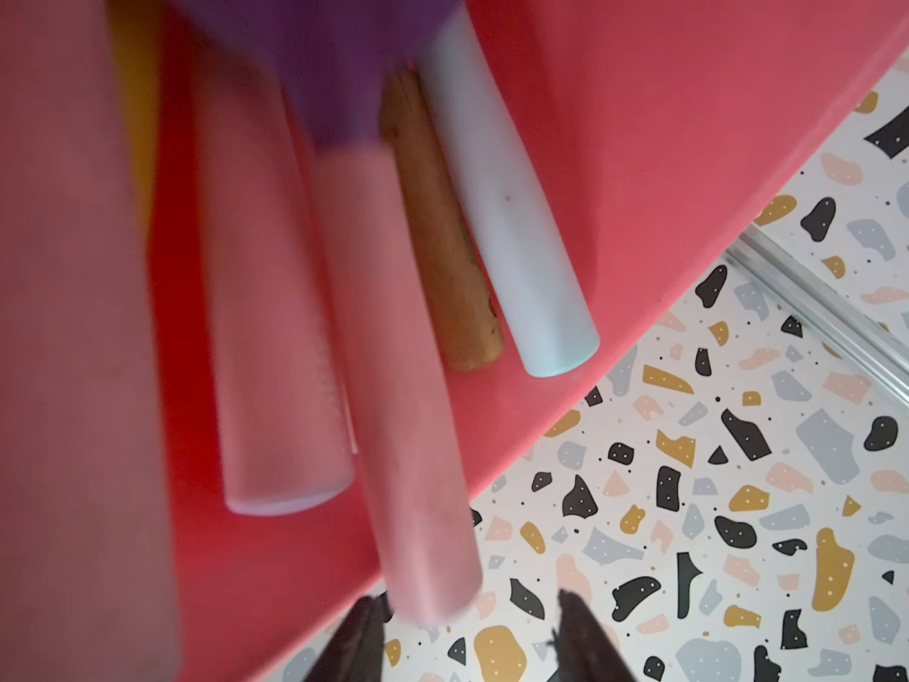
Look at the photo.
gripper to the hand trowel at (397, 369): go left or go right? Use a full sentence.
The hand trowel at (397, 369) is positioned to the gripper's left.
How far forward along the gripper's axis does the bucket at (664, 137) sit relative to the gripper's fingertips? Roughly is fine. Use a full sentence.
The gripper's remaining advance to be level with the bucket at (664, 137) is 8 centimetres.
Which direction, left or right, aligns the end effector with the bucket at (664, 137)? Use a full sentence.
With respect to the fingers, the bucket at (664, 137) is located on the right.
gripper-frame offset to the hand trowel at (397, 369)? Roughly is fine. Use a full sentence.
In the end effector's frame, the offset from the fingertips to the hand trowel at (397, 369) is 1 centimetre left, 5 centimetres up and 1 centimetre forward.
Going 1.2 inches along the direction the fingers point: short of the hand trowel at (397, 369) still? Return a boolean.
false
